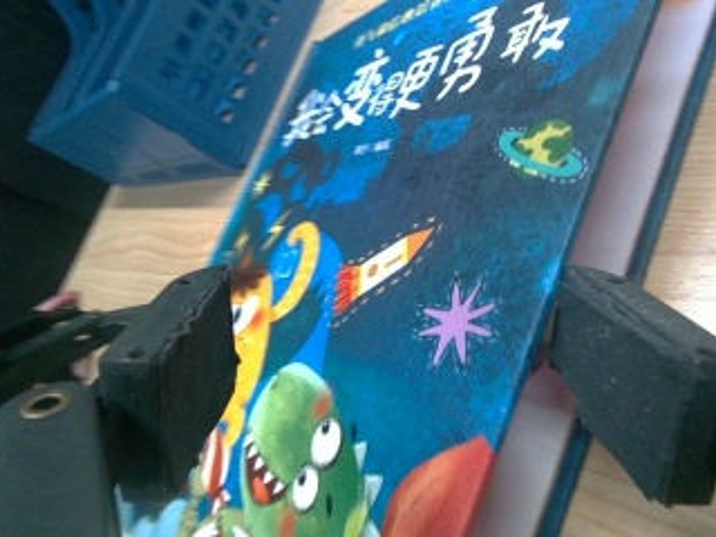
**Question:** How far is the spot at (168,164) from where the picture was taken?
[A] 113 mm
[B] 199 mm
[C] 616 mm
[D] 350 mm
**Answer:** D

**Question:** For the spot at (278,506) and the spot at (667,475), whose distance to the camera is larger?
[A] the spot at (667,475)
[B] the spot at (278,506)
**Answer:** B

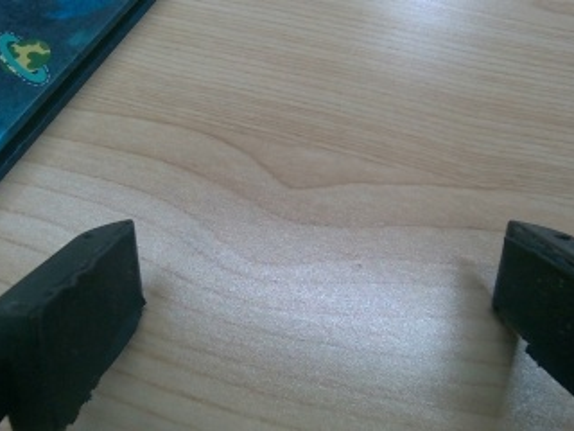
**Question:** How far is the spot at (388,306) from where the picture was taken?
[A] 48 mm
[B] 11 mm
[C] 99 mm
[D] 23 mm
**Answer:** C

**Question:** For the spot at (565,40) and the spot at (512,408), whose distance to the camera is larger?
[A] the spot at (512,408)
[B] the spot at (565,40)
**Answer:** B

